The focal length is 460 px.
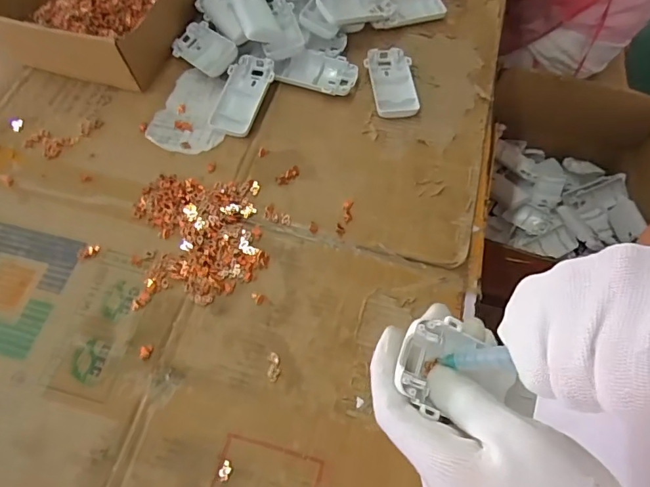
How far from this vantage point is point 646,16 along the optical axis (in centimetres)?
78.8

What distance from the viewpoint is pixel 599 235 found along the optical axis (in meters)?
0.730

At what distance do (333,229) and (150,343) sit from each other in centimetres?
18.9

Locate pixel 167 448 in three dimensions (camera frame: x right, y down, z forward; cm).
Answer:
(-12.1, 15.8, 35.7)

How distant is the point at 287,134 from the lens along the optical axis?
482 millimetres

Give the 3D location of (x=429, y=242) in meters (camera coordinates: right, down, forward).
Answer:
(0.096, -0.001, 0.429)

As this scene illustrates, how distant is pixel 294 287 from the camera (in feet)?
1.356

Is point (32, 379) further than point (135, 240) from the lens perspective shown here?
No

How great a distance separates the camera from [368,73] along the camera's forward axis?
515 mm

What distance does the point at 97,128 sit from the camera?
495 millimetres

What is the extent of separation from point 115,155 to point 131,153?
0.055 ft

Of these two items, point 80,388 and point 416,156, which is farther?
point 416,156

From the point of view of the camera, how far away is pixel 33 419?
0.366 metres

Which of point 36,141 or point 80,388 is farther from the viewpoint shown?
point 36,141

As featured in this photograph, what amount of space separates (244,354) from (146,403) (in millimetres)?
86

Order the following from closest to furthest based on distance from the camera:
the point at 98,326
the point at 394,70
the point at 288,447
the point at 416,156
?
the point at 288,447 → the point at 98,326 → the point at 416,156 → the point at 394,70

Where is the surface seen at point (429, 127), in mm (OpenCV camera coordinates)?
(110, -122, 490)

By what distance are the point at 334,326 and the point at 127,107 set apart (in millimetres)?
333

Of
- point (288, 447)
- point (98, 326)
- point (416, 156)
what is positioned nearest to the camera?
point (288, 447)

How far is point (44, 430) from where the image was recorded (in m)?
0.362

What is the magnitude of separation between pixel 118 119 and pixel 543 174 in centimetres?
68.4

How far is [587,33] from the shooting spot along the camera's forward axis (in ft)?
2.617

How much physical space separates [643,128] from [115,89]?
77.0 centimetres
